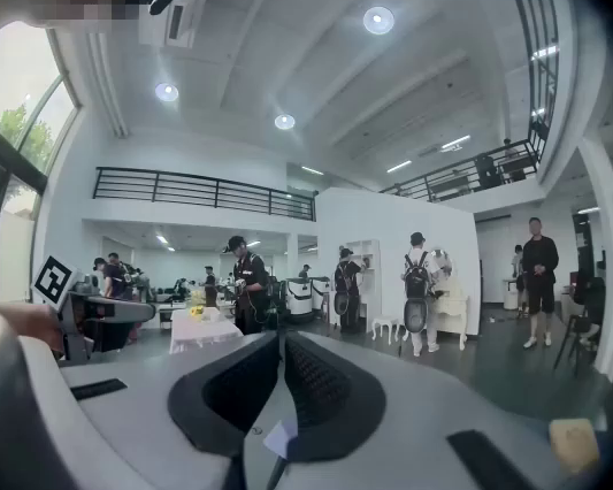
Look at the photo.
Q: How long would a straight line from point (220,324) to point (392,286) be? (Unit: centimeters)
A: 326
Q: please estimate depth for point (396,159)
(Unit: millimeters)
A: 6913
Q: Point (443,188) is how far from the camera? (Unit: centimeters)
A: 406
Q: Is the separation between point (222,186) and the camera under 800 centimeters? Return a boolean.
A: true
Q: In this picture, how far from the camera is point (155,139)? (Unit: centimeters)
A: 301
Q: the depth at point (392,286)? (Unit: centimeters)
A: 343
